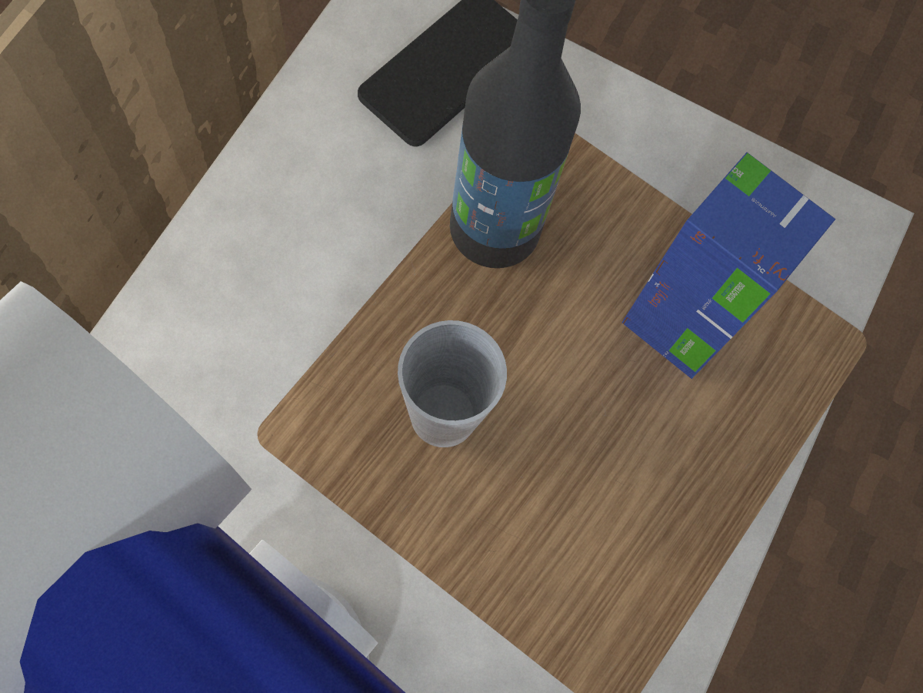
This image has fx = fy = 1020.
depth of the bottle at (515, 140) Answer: 65.3 centimetres.
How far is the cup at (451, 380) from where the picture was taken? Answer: 78.8 centimetres.
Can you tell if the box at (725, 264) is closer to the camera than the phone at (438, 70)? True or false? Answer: True.
